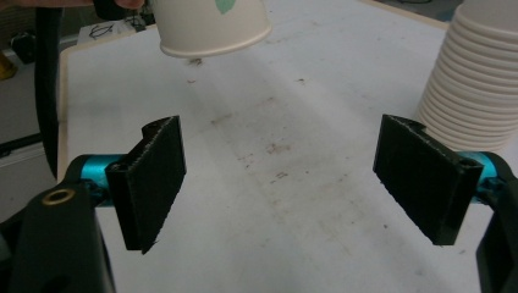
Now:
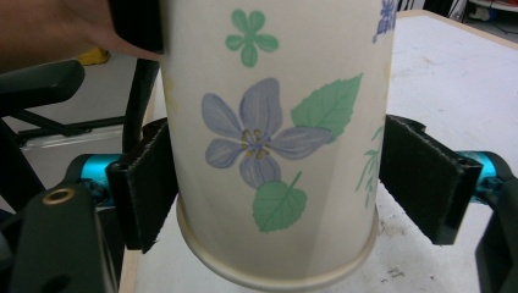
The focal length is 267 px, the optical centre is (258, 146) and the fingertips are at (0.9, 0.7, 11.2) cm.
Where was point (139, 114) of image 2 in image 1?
[53, 111]
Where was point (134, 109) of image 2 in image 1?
[46, 105]
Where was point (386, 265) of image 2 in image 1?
[275, 171]
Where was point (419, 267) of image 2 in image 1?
[299, 168]
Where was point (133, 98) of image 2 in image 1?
[40, 81]
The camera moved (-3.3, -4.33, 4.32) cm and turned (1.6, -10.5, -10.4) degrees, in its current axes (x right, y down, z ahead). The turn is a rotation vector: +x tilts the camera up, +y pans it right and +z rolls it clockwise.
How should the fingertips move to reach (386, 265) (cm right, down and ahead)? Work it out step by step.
Same point in image 1: (275, 171)
Lens distortion: small
Without the rotation = (275, 171) rotated by (-1.6, 10.5, 10.4) degrees = (319, 187)
Disparity in y = 187 - 265 = -78 px
Pixels from centre = 187 - 146 = 41 px
Depth = (focal length * move down - pixels from centre * move ahead) / disparity = (267 * (-4.33) - 41 * 4.32) / (-78) = (-1156.11 - 177.12) / (-78) = -1333.23 / (-78) = 17.1 cm
Right of the camera = (x - centre x) * depth / focal length = (386 - 258) * 17.1 / 267 = 8.2 cm
Down from the camera = (y - centre y) * depth / focal length = (265 - 146) * 17.1 / 267 = 7.6 cm
Offset = (right, down, depth) - fingertips = (8.2, 7.6, 17.1) - (0.9, 0.7, 11.2) = (7.3, 6.9, 5.9) cm
Between the fingers? no
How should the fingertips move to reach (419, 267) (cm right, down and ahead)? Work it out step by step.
Same point in image 1: (299, 168)
Lens distortion: small
Without the rotation = (299, 168) rotated by (-1.6, 10.5, 10.4) degrees = (345, 189)
Disparity in y = 189 - 267 = -78 px
Pixels from centre = 189 - 146 = 43 px
Depth = (focal length * move down - pixels from centre * move ahead) / disparity = (267 * (-4.33) - 43 * 4.32) / (-78) = (-1156.11 - 185.76) / (-78) = -1341.87 / (-78) = 17.2 cm
Right of the camera ≈ 10.5 cm
Down from the camera ≈ 8.0 cm
Offset = (right, down, depth) - fingertips = (10.5, 8.0, 17.2) - (0.9, 0.7, 11.2) = (9.6, 7.3, 6.0) cm
Between the fingers? no
